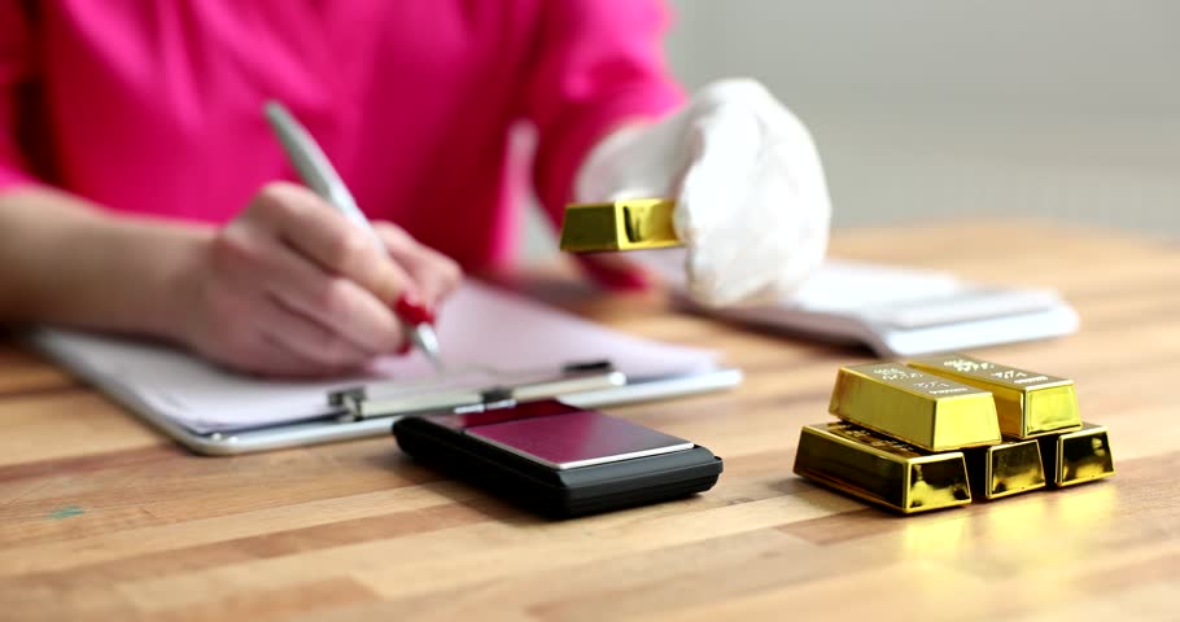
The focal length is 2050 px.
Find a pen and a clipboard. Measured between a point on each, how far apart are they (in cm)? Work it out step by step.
Pen: pixel (349, 207), depth ≈ 86.3 cm
Clipboard: pixel (406, 381), depth ≈ 78.3 cm
Gap across the image ≈ 7.7 cm
Depth gap = 86.3 − 78.3 = 8.0 cm
Distance = √(gap across the image² + depth gap²) = √(7.7² + 8.0²) = 11.1 cm
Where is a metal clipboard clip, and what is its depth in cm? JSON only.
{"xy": [471, 390], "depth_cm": 77.2}
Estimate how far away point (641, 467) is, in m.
0.66
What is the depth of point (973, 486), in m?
0.67
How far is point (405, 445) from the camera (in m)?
0.72
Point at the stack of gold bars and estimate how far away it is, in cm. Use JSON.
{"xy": [951, 434], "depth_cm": 65.0}
